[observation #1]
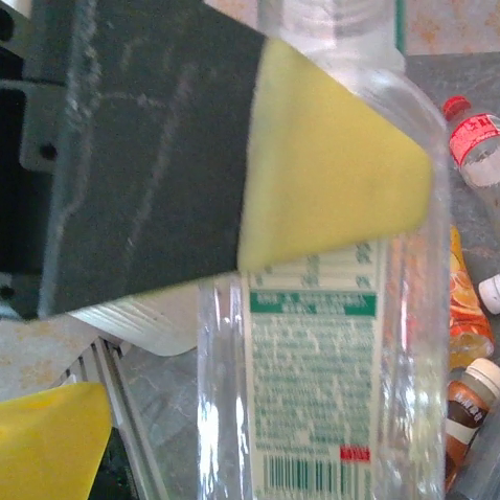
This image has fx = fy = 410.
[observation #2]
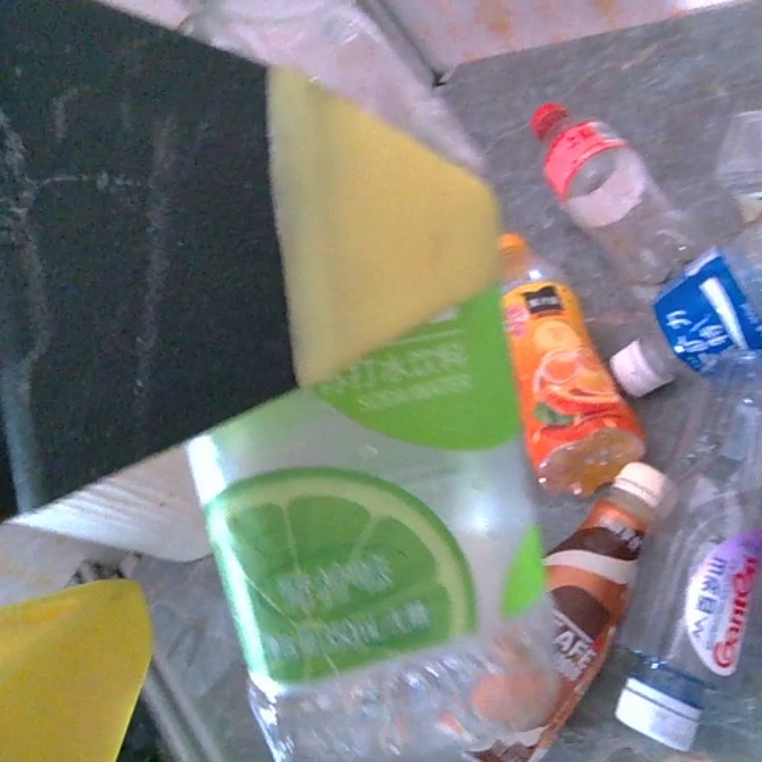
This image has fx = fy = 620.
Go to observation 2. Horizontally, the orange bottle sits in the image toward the right.
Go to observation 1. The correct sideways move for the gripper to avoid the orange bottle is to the left.
